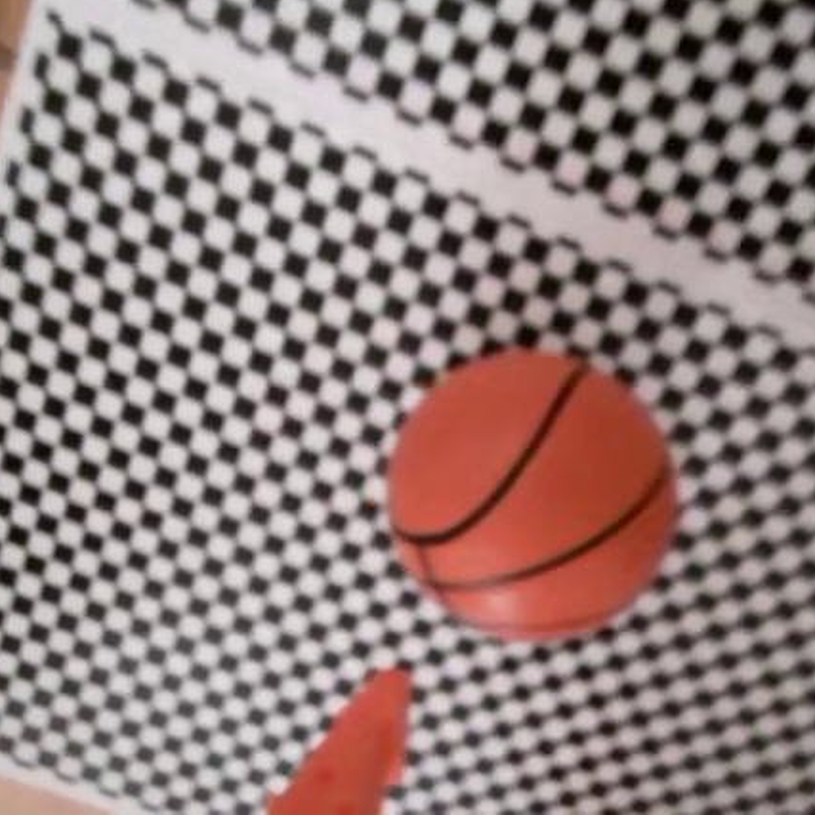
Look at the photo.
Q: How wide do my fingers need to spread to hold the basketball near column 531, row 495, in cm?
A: 5.5
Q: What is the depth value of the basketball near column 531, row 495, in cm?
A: 11.4
